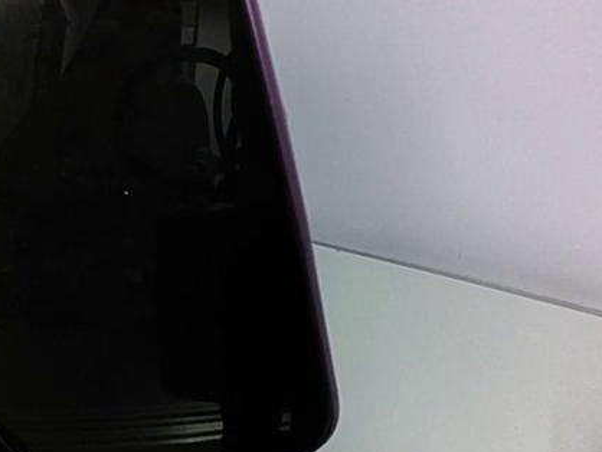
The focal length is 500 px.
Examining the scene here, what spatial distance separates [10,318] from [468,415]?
35.1 cm

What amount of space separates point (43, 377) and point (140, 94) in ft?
0.17

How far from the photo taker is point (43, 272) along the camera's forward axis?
6.7 cm

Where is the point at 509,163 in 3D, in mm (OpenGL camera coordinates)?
(192, 59, -429)

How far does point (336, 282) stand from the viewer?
18.37 inches

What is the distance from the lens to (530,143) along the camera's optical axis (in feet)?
1.35

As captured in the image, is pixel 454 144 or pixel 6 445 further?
pixel 454 144

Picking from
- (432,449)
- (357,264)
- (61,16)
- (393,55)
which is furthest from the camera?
(357,264)

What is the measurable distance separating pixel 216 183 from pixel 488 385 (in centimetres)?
37.1

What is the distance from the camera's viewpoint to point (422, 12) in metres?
0.39

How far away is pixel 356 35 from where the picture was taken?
414 millimetres

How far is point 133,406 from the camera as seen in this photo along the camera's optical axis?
7.6cm

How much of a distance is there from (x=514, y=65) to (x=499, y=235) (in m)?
0.17

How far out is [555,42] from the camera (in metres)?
0.36

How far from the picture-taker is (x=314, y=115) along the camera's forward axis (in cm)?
46.9

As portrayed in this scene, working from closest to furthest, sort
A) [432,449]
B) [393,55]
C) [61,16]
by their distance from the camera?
[61,16] → [432,449] → [393,55]

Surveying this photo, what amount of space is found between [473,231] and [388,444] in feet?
0.79

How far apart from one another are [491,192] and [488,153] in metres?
0.04

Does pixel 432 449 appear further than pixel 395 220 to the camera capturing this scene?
No

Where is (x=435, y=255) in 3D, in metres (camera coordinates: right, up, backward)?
(0.141, -0.029, -0.507)

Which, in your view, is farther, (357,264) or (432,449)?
(357,264)

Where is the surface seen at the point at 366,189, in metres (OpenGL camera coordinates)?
(0.066, 0.037, -0.493)

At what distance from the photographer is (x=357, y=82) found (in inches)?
17.23
